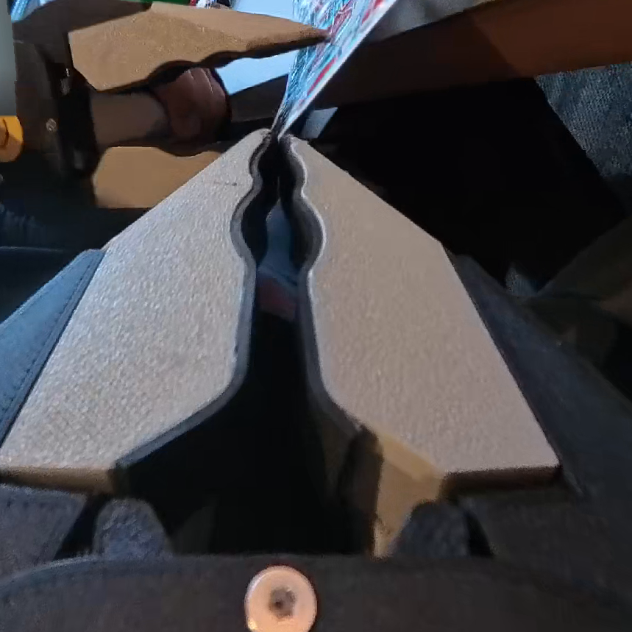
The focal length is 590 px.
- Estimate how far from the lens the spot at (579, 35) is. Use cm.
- About 11.8 cm from the camera.
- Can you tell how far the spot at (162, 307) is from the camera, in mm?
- It's about 85 mm away.
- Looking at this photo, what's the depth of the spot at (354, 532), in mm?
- Its depth is about 243 mm.
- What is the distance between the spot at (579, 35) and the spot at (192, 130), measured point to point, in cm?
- 17.7 cm or so.
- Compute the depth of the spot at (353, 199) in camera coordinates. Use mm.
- Close to 108 mm.
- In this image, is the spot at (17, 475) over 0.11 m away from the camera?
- No.
